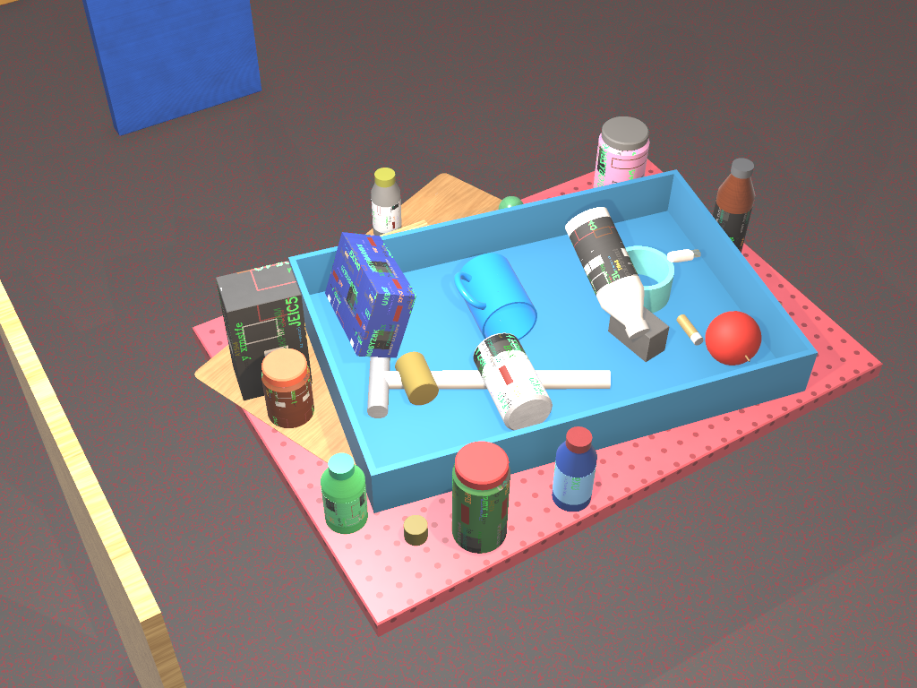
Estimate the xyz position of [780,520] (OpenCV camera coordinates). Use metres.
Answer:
(0.642, 0.353, 2.341)

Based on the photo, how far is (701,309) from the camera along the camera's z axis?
166.7cm

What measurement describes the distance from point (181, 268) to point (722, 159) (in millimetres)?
1444

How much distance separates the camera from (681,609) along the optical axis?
7.222 ft

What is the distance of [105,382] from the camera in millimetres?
2579

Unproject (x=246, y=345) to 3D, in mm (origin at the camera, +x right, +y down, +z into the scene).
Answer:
(-266, 2, 1476)

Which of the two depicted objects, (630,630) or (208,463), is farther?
(208,463)

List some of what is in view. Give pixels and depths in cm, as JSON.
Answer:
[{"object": "box", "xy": [261, 320], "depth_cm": 145.5}]

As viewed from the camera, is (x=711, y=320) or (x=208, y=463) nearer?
(x=711, y=320)

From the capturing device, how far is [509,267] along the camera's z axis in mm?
1625

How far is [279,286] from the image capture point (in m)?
1.457

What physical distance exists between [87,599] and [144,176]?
4.165 ft

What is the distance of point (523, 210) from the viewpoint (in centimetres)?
170.8

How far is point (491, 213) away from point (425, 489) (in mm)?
462

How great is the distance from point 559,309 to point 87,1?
1807 mm

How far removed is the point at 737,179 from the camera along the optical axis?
1637mm

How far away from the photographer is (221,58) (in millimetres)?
3202

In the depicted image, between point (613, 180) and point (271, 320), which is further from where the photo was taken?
point (613, 180)
